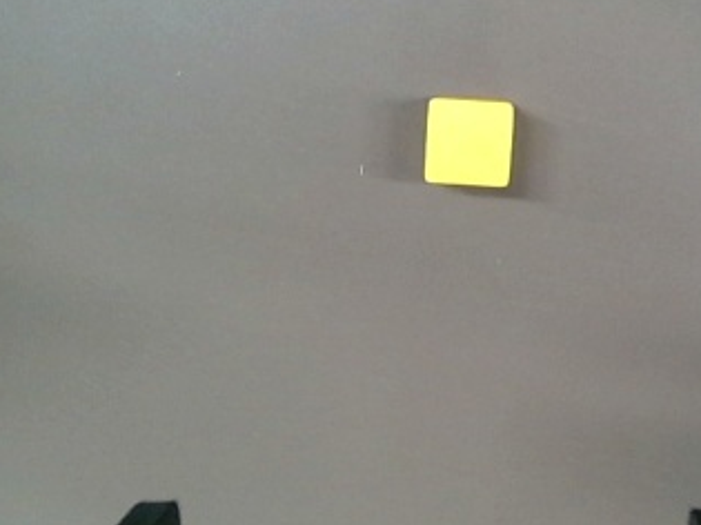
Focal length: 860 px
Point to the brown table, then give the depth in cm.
(74, 14), 57 centimeters
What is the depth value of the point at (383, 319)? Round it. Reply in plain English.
From where the picture was taken, the point at (383, 319) is about 57 centimeters away.
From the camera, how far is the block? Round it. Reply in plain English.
In camera coordinates, the block has a depth of 50 centimeters.
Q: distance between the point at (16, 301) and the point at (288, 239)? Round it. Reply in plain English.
As the crow flies, the point at (16, 301) to the point at (288, 239) is 19 centimeters.
